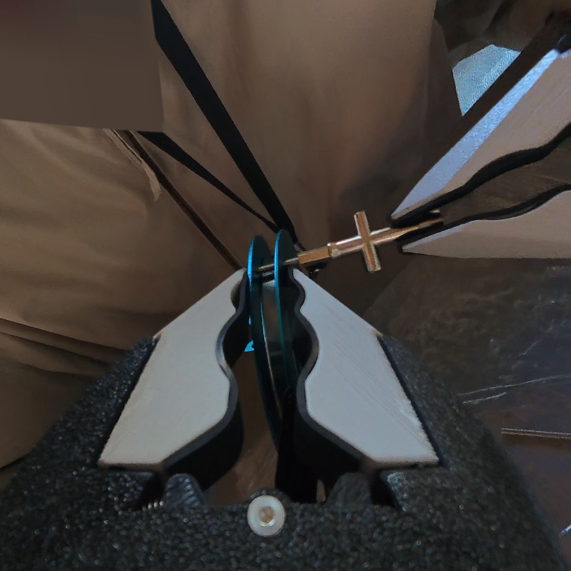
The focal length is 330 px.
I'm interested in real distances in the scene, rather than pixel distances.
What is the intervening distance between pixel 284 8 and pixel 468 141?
7.78 inches

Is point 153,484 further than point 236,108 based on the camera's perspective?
No

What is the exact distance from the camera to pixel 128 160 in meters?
0.248

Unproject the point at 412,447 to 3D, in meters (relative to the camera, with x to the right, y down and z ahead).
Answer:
(0.025, 0.032, 0.065)

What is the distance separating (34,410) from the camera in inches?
9.71

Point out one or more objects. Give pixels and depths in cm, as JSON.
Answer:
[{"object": "reel", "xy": [266, 320], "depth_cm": 12.6}, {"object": "beige garment", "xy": [302, 81], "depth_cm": 26.5}, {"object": "key", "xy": [358, 245], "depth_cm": 14.2}]

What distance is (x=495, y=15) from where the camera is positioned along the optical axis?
0.331 metres

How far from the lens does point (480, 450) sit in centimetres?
6.5

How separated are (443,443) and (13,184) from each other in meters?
0.280

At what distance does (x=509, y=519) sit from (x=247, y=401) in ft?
0.678

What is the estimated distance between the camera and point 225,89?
25.4cm

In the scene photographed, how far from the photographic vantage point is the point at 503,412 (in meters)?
0.160

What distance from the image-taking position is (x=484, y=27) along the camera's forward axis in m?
0.334

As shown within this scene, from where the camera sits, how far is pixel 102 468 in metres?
0.059

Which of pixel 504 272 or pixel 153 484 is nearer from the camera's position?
pixel 153 484

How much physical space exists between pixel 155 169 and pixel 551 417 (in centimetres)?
28.6

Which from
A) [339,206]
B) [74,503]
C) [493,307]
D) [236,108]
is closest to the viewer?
[74,503]

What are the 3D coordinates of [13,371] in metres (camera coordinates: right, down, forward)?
(-0.212, 0.069, 0.243)
